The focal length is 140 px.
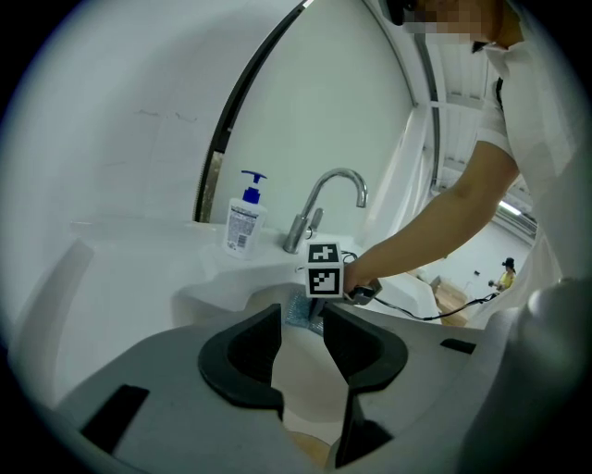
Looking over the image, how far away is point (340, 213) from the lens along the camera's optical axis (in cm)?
79.1

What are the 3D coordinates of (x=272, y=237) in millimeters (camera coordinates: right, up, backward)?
(-75, -4, -394)

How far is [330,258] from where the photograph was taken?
229 mm

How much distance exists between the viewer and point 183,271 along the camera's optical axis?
0.635 ft

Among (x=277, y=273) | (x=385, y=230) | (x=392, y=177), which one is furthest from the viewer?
(x=385, y=230)

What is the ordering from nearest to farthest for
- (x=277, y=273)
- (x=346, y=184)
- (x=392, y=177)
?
(x=277, y=273), (x=346, y=184), (x=392, y=177)

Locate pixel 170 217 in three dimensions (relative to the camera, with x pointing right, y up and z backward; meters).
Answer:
(-0.252, 0.037, -0.218)

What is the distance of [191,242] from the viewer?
240 mm

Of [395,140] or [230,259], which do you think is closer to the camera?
[230,259]

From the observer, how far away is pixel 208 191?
1.157ft

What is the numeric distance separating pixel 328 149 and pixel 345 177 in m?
0.354

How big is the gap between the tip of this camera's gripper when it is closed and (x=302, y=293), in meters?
0.262

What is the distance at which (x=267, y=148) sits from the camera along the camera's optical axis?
0.411 meters

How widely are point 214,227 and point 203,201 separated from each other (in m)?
0.144

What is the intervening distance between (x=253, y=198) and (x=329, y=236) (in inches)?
18.65

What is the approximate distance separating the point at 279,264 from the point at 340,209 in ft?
1.897

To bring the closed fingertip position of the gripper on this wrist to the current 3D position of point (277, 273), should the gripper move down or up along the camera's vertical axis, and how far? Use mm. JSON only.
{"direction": "down", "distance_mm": 35}

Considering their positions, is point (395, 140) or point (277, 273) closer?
point (277, 273)

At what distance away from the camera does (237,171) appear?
38.5 centimetres

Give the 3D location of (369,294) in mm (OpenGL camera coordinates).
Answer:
(141, -117, -249)

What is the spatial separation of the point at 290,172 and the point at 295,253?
0.308 m

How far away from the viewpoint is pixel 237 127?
0.326 meters

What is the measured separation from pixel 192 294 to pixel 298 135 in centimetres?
56.5

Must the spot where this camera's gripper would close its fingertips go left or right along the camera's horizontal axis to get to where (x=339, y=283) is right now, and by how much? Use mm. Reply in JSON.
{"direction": "right", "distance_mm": 60}

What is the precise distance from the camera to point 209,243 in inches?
10.57

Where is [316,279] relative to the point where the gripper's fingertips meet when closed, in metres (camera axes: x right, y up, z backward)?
(0.022, -0.019, -0.116)

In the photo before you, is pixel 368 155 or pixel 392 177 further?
pixel 392 177
